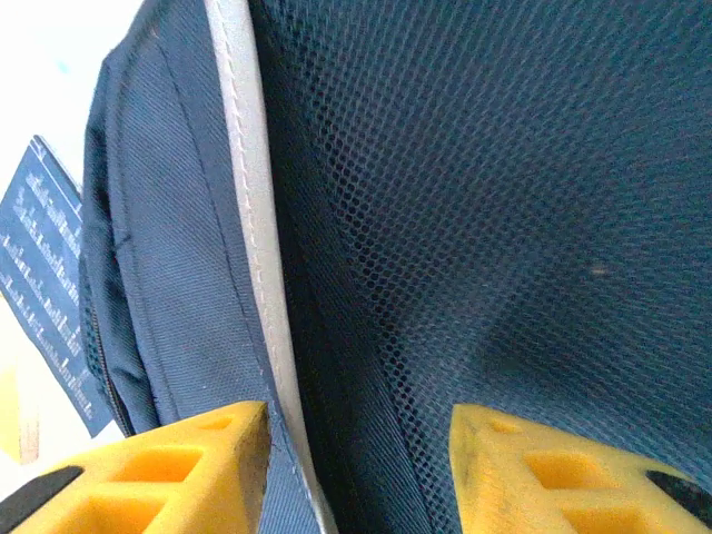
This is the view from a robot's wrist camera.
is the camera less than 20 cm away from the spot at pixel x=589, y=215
Yes

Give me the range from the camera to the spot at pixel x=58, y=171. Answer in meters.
About 0.297 m from the camera.

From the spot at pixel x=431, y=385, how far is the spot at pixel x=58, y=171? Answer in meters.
That's roughly 0.310 m.

